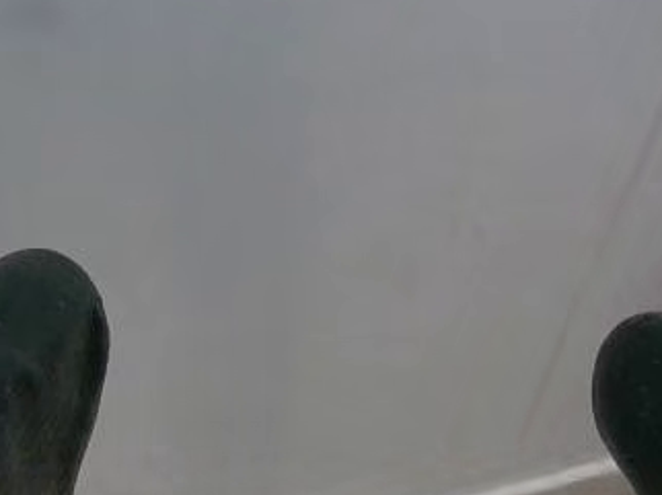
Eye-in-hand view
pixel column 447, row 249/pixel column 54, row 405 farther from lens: Pixel column 447, row 249.
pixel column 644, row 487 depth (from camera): 3.8 inches.
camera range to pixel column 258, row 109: 20.1 inches.
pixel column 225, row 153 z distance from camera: 20.5 inches.
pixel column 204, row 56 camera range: 18.7 inches.
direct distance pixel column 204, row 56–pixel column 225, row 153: 2.7 inches.
